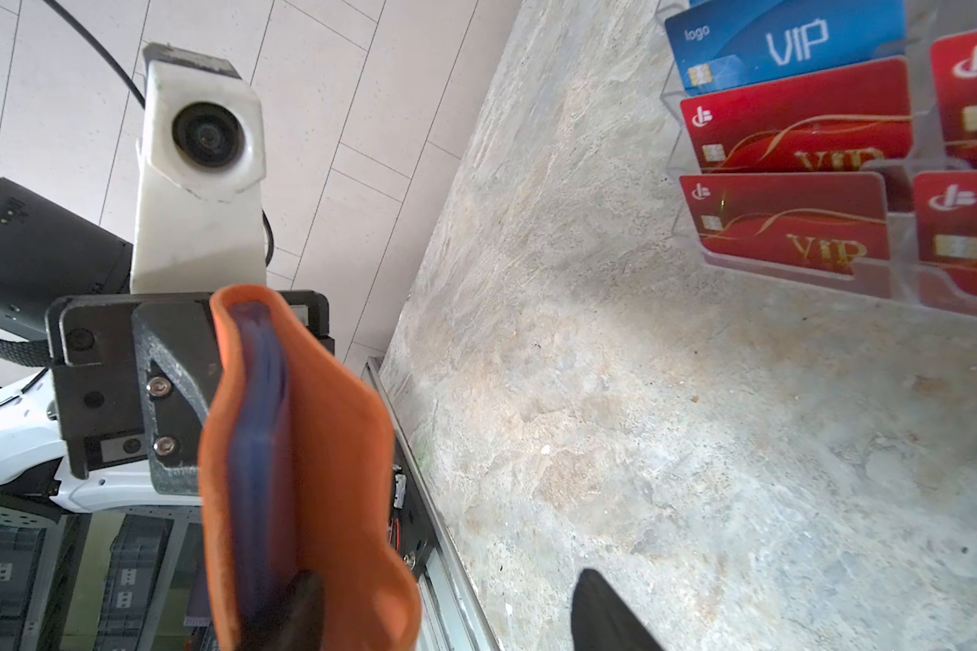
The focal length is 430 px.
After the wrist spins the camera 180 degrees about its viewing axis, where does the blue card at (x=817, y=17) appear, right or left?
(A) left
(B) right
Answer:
(A)
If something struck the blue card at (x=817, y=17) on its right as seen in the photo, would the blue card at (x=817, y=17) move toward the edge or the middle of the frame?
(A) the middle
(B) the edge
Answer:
(A)
